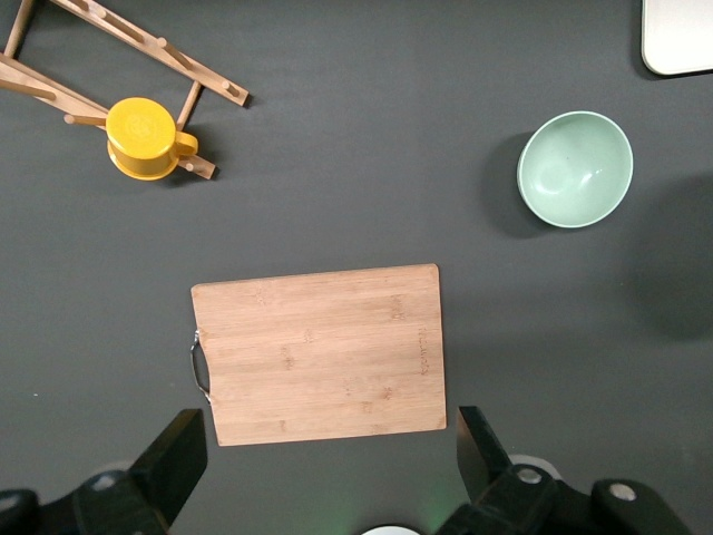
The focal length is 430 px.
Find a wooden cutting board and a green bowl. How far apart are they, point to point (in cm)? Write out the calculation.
Wooden cutting board: at (323, 356), depth ≈ 59.4 cm
Green bowl: at (575, 167), depth ≈ 54.9 cm
Difference in the image plane ≈ 41.0 cm
Depth difference = 59.4 − 54.9 = 4.5 cm
Straight-line distance = √(difference in the image plane² + depth difference²) = √(41.0² + 4.5²) = 41.2 cm
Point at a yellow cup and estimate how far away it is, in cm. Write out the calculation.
Location: (145, 145)
Opposite edges: (111, 109), (173, 169)
Apparent size = √((173 − 111)² + (169 − 109)²) = 86 px
Real size ≈ 9.0 cm
Depth = focal length × real size / apparent size = 430 × 9.0 / 86 = 45.0 cm
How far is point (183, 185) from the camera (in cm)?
56.4
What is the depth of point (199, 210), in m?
0.57
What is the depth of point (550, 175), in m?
0.56
